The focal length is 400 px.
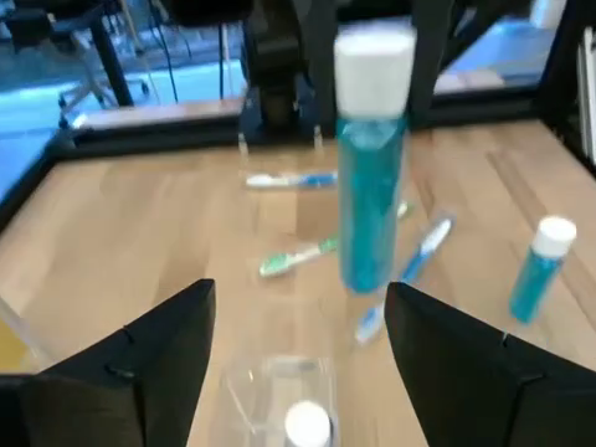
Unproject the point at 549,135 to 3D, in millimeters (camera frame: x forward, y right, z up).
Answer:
(544, 321, 112)

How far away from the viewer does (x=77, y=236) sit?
1.552 ft

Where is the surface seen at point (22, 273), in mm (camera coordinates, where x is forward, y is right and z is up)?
(431, -315, -58)

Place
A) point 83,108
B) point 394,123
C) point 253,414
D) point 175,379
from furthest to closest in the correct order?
point 83,108
point 253,414
point 394,123
point 175,379

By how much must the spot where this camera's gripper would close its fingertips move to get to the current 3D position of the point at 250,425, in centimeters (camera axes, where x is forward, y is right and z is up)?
(18.4, -3.6, -13.0)

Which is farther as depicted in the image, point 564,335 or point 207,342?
point 564,335

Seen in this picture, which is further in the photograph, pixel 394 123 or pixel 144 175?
pixel 144 175

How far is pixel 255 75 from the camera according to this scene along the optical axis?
0.52 m

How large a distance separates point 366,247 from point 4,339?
9.83 inches

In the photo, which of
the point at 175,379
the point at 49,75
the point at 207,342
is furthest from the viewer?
the point at 49,75

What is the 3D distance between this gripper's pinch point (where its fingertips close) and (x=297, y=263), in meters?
0.30

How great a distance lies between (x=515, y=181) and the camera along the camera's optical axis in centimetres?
47.8

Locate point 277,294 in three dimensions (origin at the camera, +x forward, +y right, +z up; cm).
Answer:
(38.3, -2.0, -6.8)

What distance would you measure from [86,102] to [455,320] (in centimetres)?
337.5

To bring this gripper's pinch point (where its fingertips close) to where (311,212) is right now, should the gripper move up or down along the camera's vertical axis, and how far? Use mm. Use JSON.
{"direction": "up", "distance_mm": 32}

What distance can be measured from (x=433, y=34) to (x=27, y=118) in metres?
3.51

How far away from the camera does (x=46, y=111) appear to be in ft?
9.52

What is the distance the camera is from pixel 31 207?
1.727 feet

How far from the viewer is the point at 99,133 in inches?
25.14

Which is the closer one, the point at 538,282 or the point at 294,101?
the point at 538,282

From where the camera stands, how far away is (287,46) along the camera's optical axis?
0.49 meters

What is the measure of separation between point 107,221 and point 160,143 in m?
0.16

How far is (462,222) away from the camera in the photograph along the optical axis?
0.44 m

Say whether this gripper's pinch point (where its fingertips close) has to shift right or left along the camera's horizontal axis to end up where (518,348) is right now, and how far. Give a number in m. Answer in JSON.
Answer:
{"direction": "right", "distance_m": 0.038}

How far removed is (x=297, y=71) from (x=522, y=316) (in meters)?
0.38

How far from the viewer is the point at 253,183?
514 mm

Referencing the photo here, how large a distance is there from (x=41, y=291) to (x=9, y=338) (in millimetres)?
177
